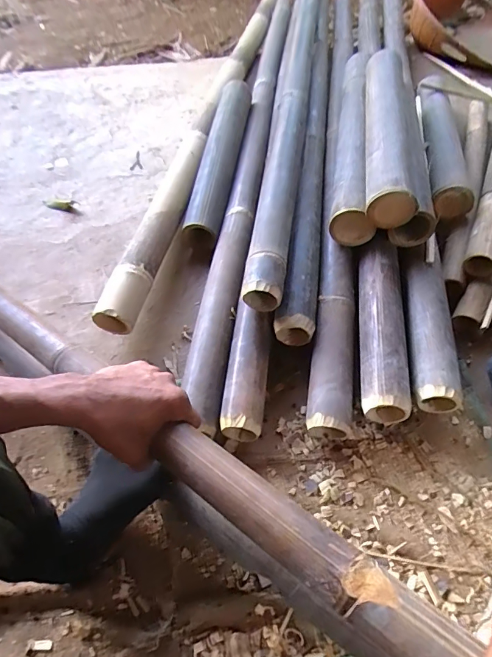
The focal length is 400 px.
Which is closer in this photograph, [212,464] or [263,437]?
[212,464]

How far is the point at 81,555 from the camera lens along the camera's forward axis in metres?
0.492

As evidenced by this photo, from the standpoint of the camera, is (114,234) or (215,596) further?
(114,234)

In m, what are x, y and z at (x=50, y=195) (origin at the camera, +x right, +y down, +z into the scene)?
(-0.465, -0.317, 0.961)

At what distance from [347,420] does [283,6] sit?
1.413m

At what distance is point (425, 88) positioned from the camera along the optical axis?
1.015 m

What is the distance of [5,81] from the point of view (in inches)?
48.79

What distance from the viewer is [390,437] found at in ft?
2.042

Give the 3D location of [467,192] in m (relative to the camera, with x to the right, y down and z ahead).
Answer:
(0.415, -0.254, 0.756)

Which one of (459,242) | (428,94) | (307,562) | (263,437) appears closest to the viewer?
(307,562)

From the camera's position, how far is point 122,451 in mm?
390

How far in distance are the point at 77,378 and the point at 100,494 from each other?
18.8 centimetres

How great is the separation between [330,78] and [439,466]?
3.547ft

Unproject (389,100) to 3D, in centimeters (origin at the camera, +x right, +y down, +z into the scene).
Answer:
(26.7, -42.5, 75.3)

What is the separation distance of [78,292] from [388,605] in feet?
2.365

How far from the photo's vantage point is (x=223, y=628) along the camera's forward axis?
19.86 inches

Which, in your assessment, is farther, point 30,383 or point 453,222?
point 453,222

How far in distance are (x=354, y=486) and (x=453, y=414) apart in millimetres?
201

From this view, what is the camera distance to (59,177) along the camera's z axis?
3.246ft

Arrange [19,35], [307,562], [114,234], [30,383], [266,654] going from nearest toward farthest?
1. [307,562]
2. [30,383]
3. [266,654]
4. [114,234]
5. [19,35]

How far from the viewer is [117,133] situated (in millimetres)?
1117

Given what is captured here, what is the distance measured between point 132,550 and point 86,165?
0.889m

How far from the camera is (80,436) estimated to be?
24.93 inches
